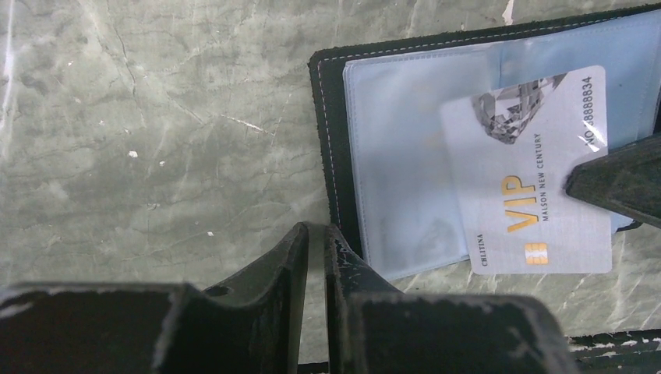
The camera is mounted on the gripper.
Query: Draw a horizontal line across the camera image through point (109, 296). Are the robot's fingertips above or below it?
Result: above
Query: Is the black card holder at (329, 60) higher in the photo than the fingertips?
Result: yes
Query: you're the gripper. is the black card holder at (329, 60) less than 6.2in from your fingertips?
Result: yes
